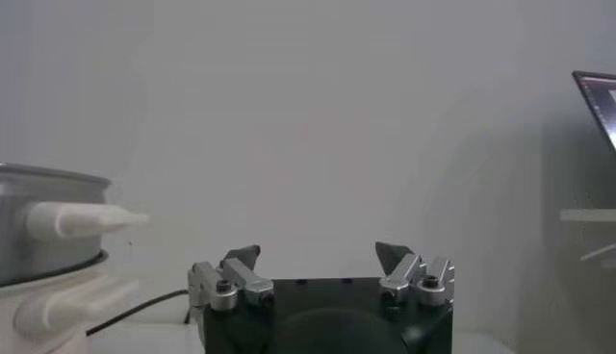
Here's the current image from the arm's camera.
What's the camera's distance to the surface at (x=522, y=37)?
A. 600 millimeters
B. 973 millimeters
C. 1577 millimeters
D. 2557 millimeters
A
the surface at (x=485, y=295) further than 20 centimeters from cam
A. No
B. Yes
B
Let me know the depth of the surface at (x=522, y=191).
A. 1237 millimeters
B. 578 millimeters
B
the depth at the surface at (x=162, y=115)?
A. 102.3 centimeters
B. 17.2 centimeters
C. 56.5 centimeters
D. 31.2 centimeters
C
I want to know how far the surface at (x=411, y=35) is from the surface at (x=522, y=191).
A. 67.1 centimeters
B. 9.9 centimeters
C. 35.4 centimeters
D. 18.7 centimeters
C
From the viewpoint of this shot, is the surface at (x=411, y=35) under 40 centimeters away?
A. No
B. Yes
A
